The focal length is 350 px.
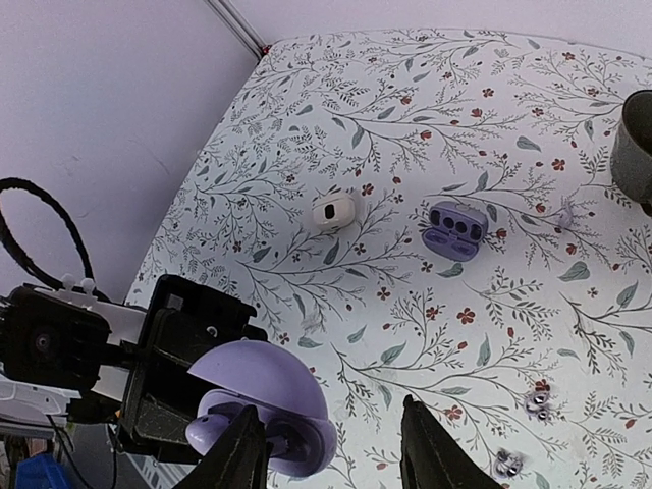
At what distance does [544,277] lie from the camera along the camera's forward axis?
29.4 centimetres

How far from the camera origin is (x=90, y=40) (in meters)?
0.450

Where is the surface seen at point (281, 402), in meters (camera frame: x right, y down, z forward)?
(-0.013, 0.045, 0.090)

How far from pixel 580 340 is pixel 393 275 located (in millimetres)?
209

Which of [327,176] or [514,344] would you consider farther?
[327,176]

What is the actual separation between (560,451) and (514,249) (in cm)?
20.7

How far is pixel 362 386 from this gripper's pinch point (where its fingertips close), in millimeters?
269

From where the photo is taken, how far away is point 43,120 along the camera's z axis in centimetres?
43.6

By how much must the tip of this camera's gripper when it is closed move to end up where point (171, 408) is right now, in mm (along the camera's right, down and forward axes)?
(-69, 20, 36)

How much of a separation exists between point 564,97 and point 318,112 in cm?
36.8

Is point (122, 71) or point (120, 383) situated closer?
point (120, 383)

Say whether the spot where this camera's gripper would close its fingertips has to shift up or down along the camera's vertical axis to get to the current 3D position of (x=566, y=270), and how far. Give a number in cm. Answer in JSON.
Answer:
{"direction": "up", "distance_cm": 2.5}

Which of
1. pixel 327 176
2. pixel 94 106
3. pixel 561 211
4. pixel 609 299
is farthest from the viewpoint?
pixel 94 106

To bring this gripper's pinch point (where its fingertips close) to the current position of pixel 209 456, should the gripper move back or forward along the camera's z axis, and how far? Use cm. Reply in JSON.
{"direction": "back", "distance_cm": 2.9}

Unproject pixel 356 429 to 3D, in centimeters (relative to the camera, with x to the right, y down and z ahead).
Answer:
(3.0, 19.4, 32.5)

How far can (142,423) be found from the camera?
0.130 meters

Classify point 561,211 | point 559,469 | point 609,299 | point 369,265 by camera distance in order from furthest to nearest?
point 369,265, point 561,211, point 609,299, point 559,469

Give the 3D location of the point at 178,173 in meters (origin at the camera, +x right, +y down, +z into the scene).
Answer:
(-0.324, -0.149, 0.701)

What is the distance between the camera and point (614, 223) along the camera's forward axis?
272 millimetres

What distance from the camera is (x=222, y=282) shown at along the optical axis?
1.599 feet

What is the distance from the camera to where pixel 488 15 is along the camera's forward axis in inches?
16.22

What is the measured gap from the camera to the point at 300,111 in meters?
0.553

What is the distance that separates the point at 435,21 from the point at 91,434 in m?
1.002

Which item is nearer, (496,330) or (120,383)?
(120,383)

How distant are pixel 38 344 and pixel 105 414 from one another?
45.9 cm

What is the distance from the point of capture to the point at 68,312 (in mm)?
110

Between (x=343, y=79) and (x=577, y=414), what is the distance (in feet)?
1.840
